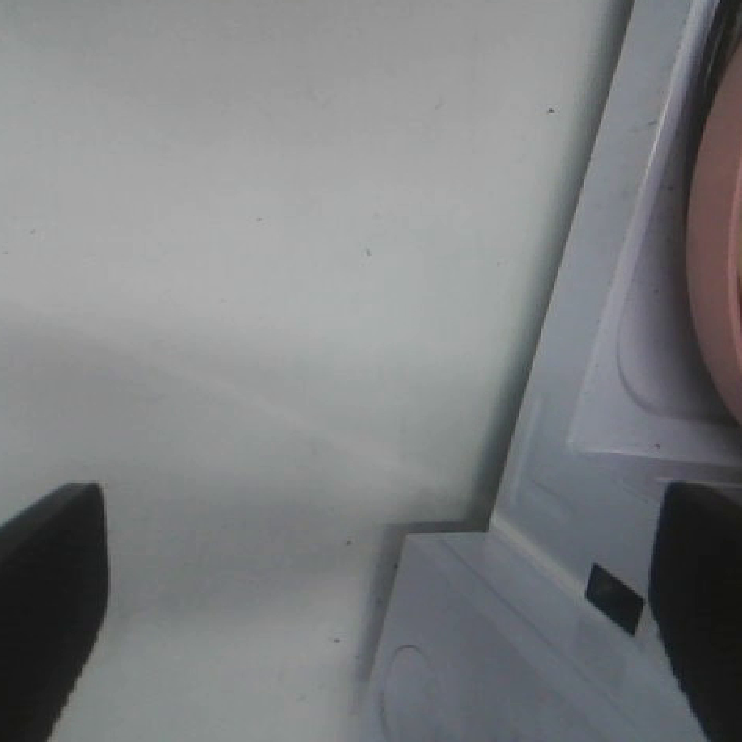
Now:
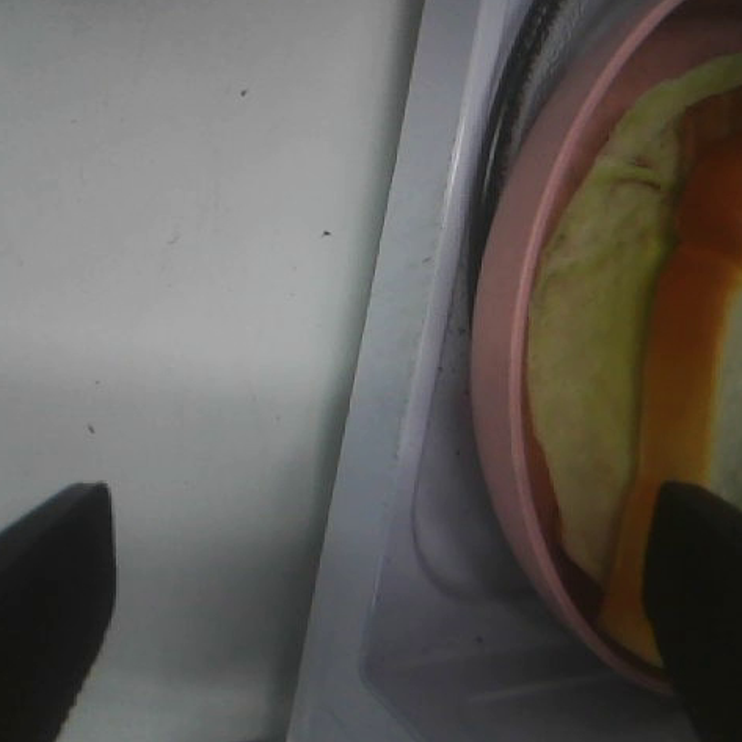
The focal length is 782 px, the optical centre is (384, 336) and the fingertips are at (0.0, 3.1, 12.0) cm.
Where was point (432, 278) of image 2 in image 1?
[655, 137]
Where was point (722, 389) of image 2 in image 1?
out of view
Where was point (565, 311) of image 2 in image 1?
out of view
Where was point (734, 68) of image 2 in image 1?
out of view
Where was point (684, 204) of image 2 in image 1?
out of view
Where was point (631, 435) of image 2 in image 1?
out of view
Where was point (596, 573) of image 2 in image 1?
out of view
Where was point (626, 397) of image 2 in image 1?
out of view
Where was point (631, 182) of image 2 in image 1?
out of view
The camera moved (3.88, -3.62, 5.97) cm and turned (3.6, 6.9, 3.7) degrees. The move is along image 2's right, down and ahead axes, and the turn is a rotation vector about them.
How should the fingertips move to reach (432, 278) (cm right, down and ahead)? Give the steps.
In image 1: (655, 137)
Lens distortion: small
Without the rotation = (655, 137) rotated by (-3.6, -6.9, -3.7) degrees = (539, 181)
Shift in x = 539 − 432 = 107 px
Pixels from centre = 539 − 384 = 155 px
Depth = (focal length × move right − pixels from centre × move ahead) / shift = (782 × 3.88 − 155 × 5.97) / 107 = (3034.16 − 925.35) / 107 = 2108.81 / 107 = 19.7 cm
Right of the camera = (x − centre x) × depth / focal length = (432 − 384) × 19.7 / 782 = 1.2 cm
Down from the camera = (y − centre y) × depth / focal length = (278 − 336) × 19.7 / 782 = -1.5 cm
Offset = (right, down, depth) − fingertips = (1.2, -1.5, 19.7) − (0.0, 3.1, 12.0) = (1.2, -4.6, 7.7) cm
Between the fingers? no
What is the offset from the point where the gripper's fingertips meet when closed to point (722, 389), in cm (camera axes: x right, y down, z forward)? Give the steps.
In image 1: out of view, so can't triangulate
Estimated depth ≈ 17.9 cm
Right of the camera = (x − centre x) × depth / focal length = (722 − 384) × 17.9 / 782 = 7.7 cm
Down from the camera = (y − centre y) × depth / focal length = (389 − 336) × 17.9 / 782 = 1.2 cm
Offset = (right, down, depth) − fingertips = (7.7, 1.2, 17.9) − (0.0, 3.1, 12.0) = (7.7, -1.9, 5.9) cm
Between the fingers? no
